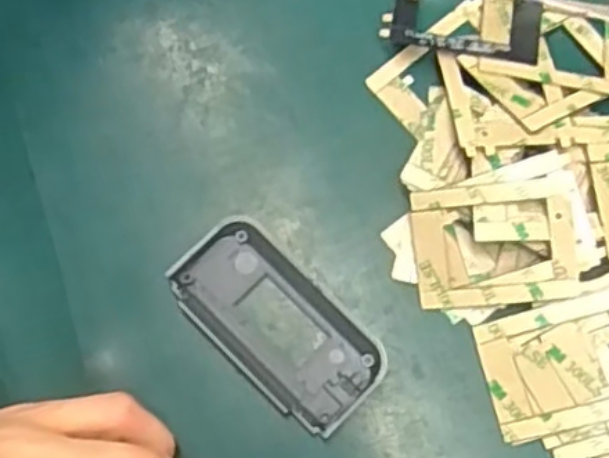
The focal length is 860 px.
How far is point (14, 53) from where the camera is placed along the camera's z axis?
12.71 inches

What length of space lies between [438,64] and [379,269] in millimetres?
76

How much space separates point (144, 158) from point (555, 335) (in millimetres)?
154

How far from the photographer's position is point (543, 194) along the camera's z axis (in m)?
0.278

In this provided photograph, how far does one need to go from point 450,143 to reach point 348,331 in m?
0.072

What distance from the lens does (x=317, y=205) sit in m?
0.301

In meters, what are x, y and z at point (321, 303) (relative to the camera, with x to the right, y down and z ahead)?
(0.006, 0.025, 0.287)

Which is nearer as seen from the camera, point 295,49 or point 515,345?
point 515,345

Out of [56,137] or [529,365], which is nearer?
[529,365]

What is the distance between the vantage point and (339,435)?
11.07 inches

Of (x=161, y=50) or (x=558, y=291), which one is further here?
(x=161, y=50)

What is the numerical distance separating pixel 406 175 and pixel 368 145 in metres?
0.023

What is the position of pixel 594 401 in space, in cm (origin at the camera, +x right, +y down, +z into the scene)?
(9.3, 5.6, 27.2)

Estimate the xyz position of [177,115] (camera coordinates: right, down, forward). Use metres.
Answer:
(-0.045, -0.041, 0.311)

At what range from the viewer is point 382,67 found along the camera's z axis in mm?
310

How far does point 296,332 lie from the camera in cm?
29.1

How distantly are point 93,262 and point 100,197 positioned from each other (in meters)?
0.023

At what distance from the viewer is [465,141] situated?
282 mm

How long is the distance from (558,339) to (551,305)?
0.038ft

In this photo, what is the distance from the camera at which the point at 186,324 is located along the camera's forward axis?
0.953ft

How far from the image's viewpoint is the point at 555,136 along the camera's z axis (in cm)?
28.5
